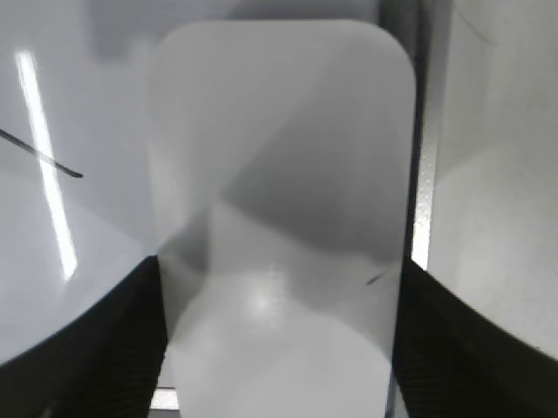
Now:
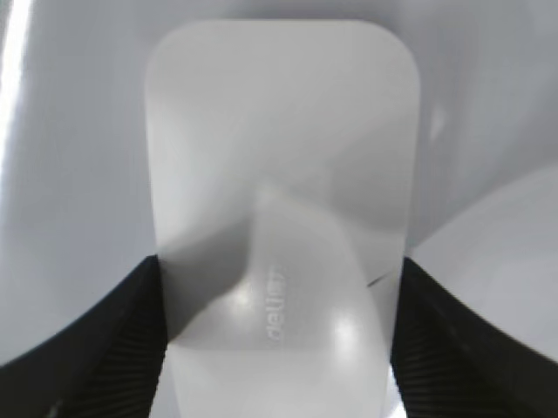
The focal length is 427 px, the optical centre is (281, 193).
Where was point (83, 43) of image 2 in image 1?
out of view
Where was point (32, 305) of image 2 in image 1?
out of view
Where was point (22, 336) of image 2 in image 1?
out of view
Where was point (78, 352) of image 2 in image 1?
on the gripper
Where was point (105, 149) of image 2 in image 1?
out of view
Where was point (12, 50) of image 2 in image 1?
out of view
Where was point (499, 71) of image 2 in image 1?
out of view
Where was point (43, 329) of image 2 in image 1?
out of view
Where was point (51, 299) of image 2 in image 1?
out of view
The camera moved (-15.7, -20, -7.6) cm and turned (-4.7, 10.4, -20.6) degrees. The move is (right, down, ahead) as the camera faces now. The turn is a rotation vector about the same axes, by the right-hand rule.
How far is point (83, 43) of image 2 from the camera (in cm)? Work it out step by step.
Same point in image 1: out of view, so can't triangulate
Estimated depth ~ 12.5 cm
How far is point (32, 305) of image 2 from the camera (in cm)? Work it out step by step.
Same point in image 1: out of view, so can't triangulate
Estimated depth ~ 17.0 cm
